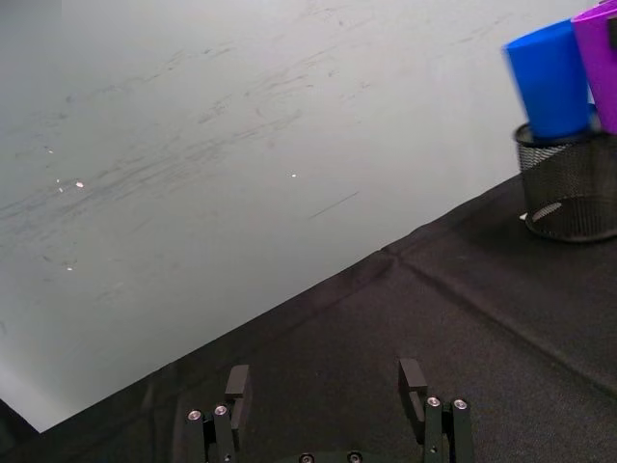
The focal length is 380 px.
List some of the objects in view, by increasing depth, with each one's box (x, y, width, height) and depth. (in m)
1. blue plastic cup: [505, 19, 85, 119]; 0.285 m
2. black mesh basket: [515, 125, 102, 117]; 0.315 m

